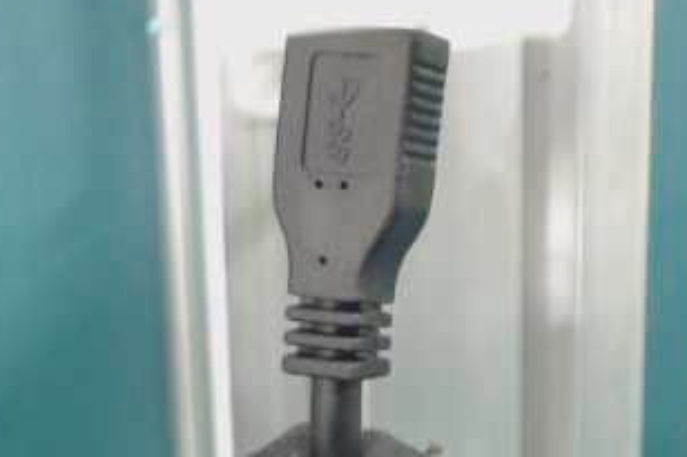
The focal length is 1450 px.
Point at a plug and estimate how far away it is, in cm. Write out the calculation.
Pixel: (362, 92)
Edges: (331, 377), (369, 29)
Apparent size = sqrt((369 - 331)**2 + (377 - 29)**2) = 350 px
True size ~ 3.1 cm
Depth = focal length * true size / apparent size = 1450 * 3.1 / 350 = 12.8 cm
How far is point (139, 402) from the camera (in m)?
0.204
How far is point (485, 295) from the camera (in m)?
0.187
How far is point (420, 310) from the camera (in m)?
0.184
